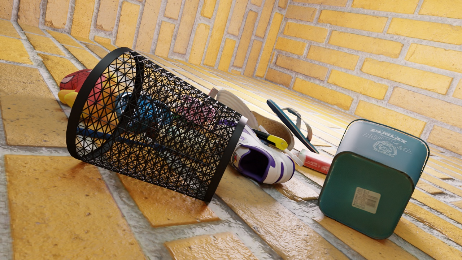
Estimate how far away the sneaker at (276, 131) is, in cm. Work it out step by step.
Opposite edges: (251, 110), (294, 145)
Physical size across the view ≈ 18.1 cm
Size in pixels = √((294 − 251)² + (145 − 110)²) = 55 px
Focal length ≈ 330 px
Depth = focal length × physical size / size in pixels = 330 × 18.1 / 55 = 108.6 cm
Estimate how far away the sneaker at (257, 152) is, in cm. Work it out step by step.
Opposite edges: (237, 142), (289, 180)
Physical size across the view ≈ 15.3 cm
Size in pixels = √((289 − 237)² + (180 − 142)²) = 64 px
Depth = focal length × physical size / size in pixels = 330 × 15.3 / 64 = 78.9 cm
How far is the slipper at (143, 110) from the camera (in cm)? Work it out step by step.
Opposite edges: (115, 107), (171, 117)
Physical size across the view ≈ 15.0 cm
Size in pixels = √((171 − 115)² + (117 − 107)²) = 57 px
Depth = focal length × physical size / size in pixels = 330 × 15.0 / 57 = 86.8 cm
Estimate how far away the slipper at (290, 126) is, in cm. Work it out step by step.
Opposite edges: (270, 99), (319, 153)
Physical size across the view ≈ 23.0 cm
Size in pixels = √((319 − 270)² + (153 − 99)²) = 73 px
Depth = focal length × physical size / size in pixels = 330 × 23.0 / 73 = 104.0 cm
